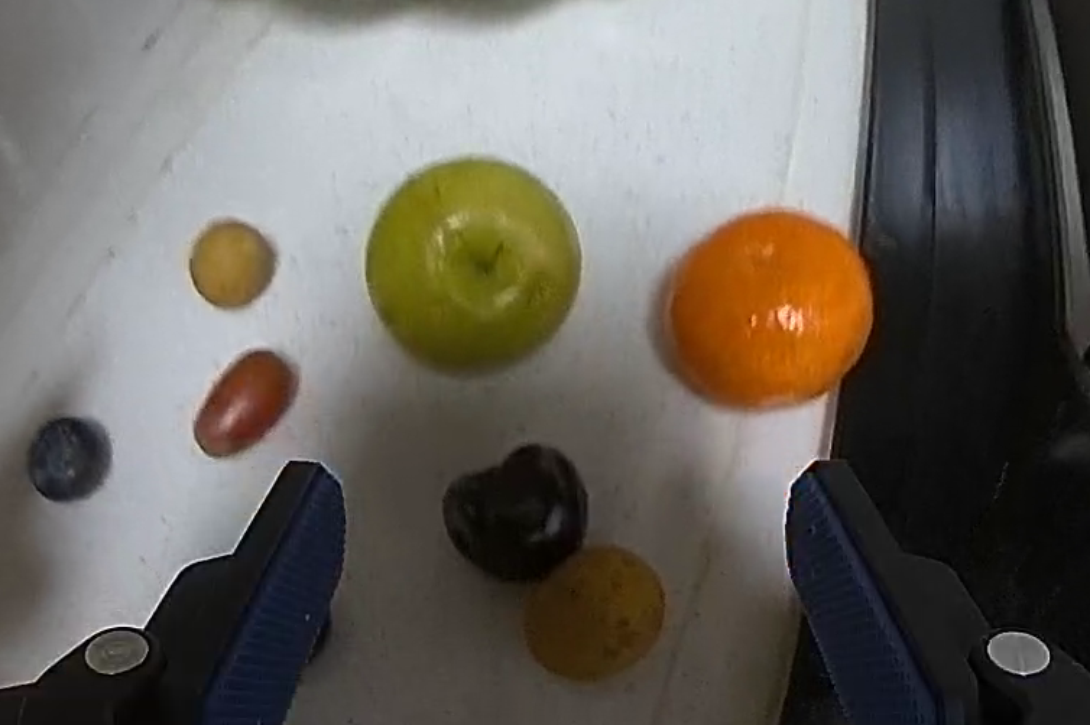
- If a grasp were aimed at the exact centre of this view, on which side of the orange @ <771, 305> would the gripper close, left or right?
= left
- After trading the spots of the dark plum and the small tan fruit @ <232, 262>, which way would the dark plum have moved in the picture, left or right?
= left
- Would shifting the dark plum to the left, in the camera's view, reduce its clearance from the orange @ <771, 305>?
= no
- If the green apple were nudged slightly to the right in the image, would the gap between it and the small tan fruit @ <232, 262> in the photo shrink?
= no
- If you slide a card upward over the picture from the bottom, which of the dark plum or the orange @ <771, 305> disappears sooner?
= the dark plum
